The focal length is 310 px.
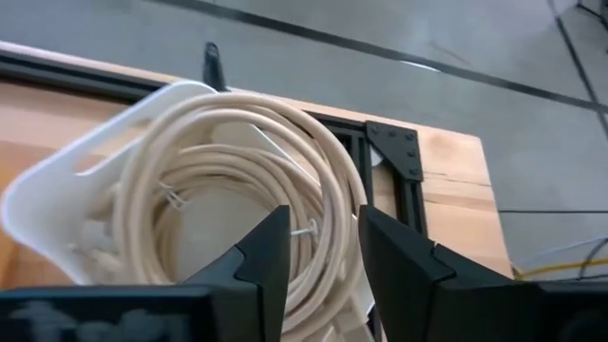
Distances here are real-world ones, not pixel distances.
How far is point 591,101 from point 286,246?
101.80 inches

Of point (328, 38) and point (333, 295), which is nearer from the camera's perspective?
point (333, 295)

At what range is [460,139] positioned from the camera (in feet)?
1.216

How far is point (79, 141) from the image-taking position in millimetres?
177

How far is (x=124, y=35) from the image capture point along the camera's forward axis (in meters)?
1.175

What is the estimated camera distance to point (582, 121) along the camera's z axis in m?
1.796

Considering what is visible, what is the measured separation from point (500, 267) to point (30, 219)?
39.1 cm

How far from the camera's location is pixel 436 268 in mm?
65

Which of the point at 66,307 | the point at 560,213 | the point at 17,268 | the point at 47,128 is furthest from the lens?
the point at 560,213

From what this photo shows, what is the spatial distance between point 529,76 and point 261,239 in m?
2.306

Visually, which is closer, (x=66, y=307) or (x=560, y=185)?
(x=66, y=307)

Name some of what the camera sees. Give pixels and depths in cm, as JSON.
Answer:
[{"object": "white bin", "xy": [44, 205], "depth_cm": 17.4}, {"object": "coil", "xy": [241, 214], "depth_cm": 20.0}]

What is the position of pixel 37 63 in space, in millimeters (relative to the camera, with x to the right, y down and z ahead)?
(-223, -91, 257)

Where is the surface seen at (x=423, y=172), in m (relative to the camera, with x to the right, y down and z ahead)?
(0.131, 0.001, 0.334)

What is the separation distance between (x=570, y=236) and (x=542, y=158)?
1.326 ft

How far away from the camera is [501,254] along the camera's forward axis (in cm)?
32.4

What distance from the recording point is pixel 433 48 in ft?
5.590

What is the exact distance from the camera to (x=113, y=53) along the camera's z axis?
1144 millimetres
